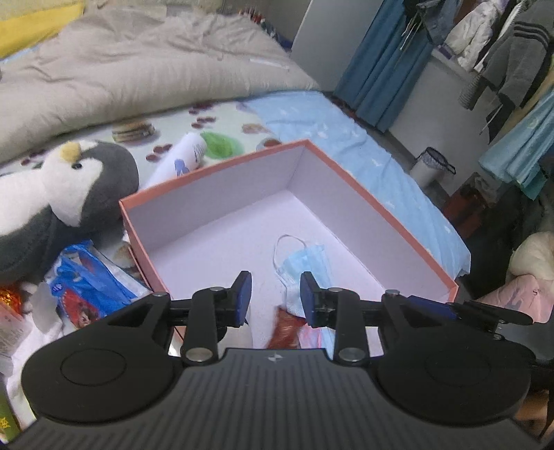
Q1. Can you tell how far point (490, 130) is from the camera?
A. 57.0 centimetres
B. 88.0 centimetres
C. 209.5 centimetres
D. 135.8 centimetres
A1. B. 88.0 centimetres

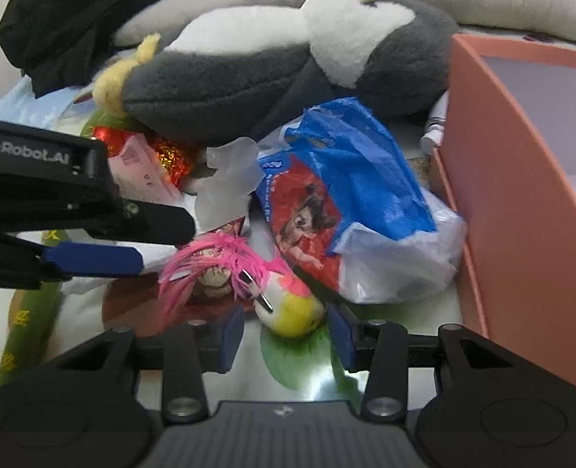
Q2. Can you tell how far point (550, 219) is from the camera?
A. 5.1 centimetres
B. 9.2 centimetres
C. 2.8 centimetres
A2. B. 9.2 centimetres

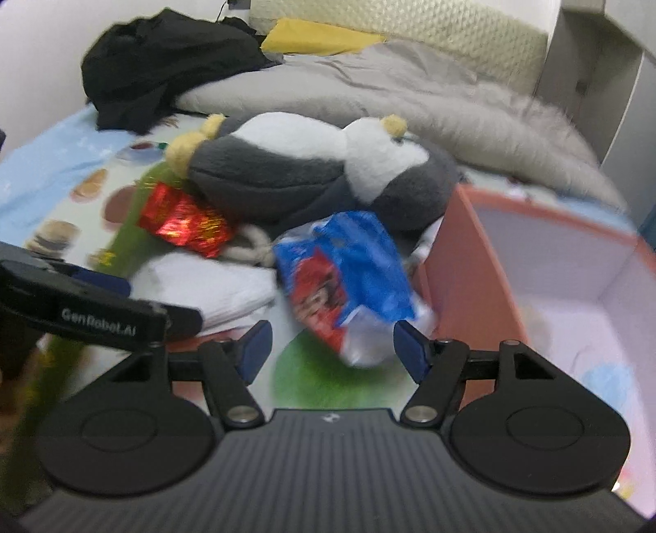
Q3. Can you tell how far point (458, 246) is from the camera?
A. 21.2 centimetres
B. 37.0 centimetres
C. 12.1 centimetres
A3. A. 21.2 centimetres

